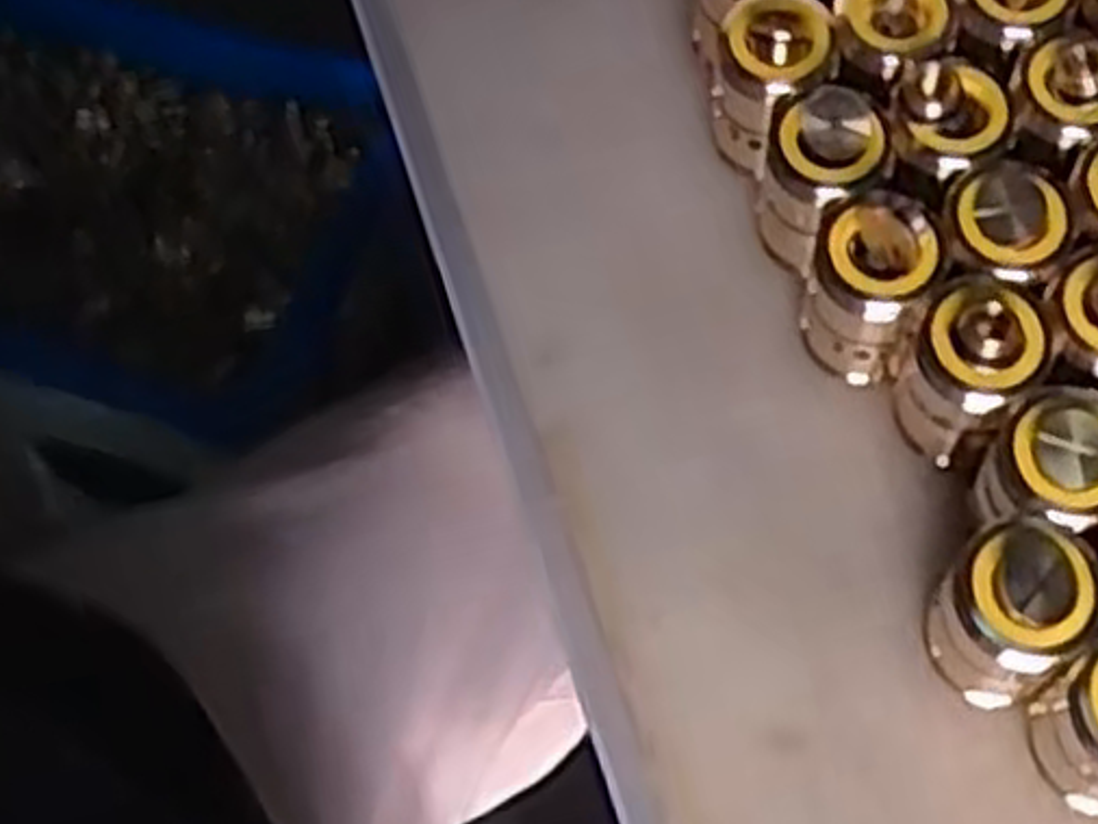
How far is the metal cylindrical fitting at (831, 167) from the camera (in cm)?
48.8
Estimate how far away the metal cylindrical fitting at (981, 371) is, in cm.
45.8
